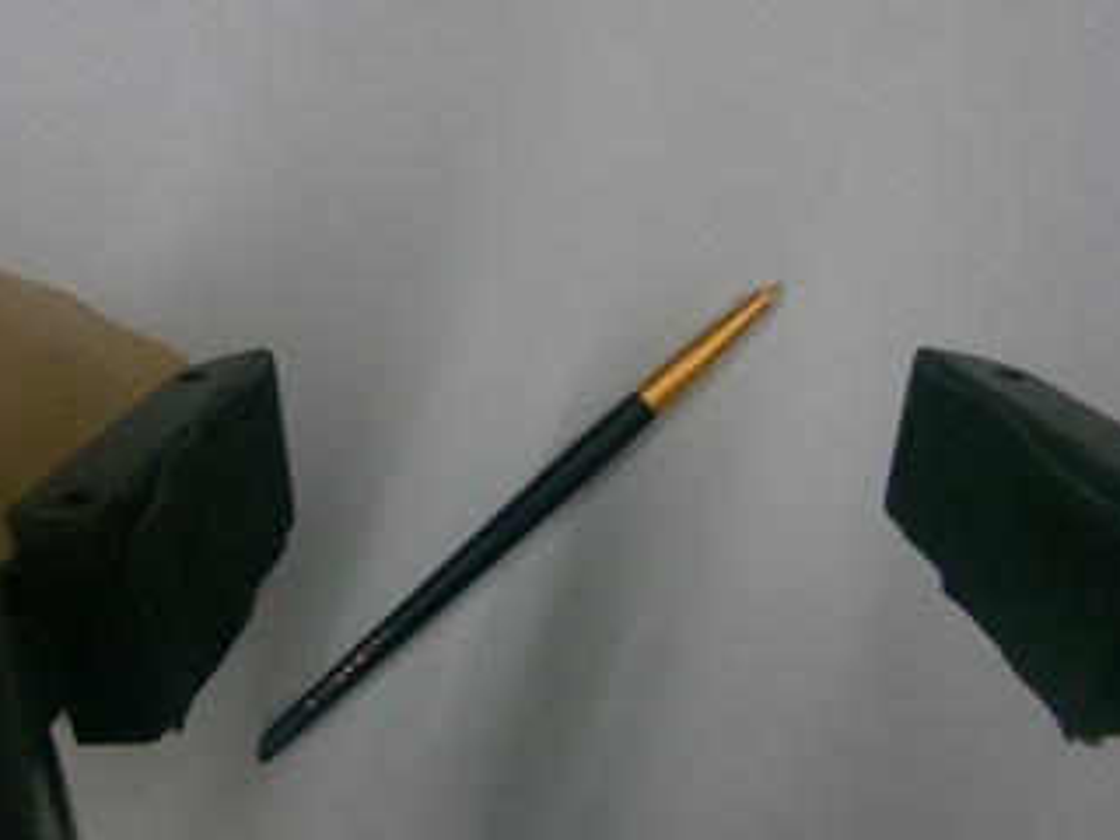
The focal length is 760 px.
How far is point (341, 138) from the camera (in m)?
0.179
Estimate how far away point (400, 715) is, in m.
0.163
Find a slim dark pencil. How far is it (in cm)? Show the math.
Position in the image: (603, 442)
Endpoints: (260, 747), (778, 286)
Size in pixels = sqrt((778 - 260)^2 + (747 - 286)^2) = 693 px
Physical size: about 15.2 cm
Distance from the camera = focal length * physical size / size in pixels = 760 * 15.2 / 693 = 16.7 cm
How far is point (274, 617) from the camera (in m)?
0.166
